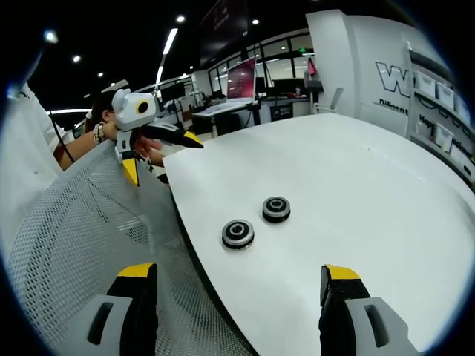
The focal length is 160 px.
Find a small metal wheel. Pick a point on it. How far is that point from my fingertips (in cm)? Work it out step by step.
Where the fingertips would meet: at (244, 259), depth ≈ 12.5 cm
Small metal wheel: at (238, 231), depth ≈ 20.0 cm
Forward = object depth − fingertip depth = 20.0 − 12.5 = 7.5 cm
Right of the fingertips ≈ -0.6 cm
Down from the fingertips ≈ -0.4 cm
Straight-line distance = √(forward² + right² + down²) = √(7.5² + (-0.6)² + (-0.4)²) = 7.5 cm
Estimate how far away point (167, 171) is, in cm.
42.6
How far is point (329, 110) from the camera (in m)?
1.579
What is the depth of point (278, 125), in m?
0.641
